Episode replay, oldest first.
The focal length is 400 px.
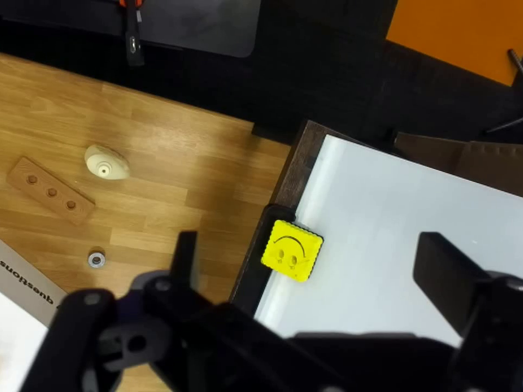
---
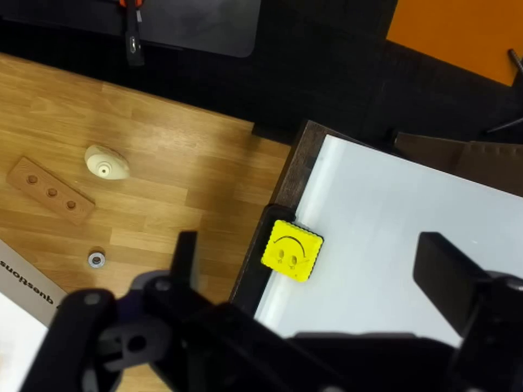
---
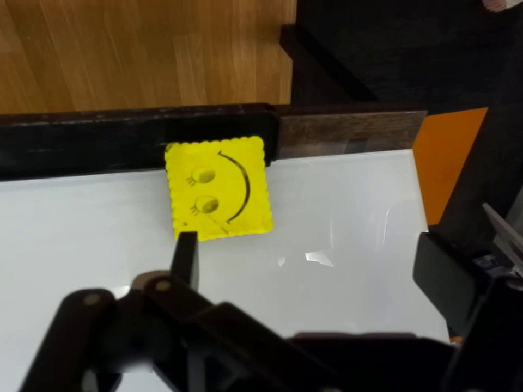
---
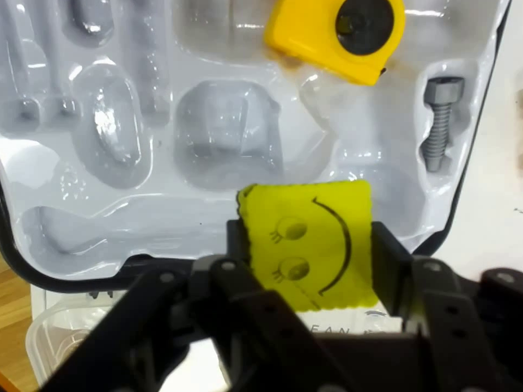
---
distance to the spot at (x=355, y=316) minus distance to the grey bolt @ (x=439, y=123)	6 in
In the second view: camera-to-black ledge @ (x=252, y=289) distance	18 in
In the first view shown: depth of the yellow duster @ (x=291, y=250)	16 in
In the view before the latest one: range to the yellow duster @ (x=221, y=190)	8 in
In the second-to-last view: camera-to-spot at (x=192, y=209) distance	8 in
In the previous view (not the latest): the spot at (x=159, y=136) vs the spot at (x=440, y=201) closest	the spot at (x=159, y=136)
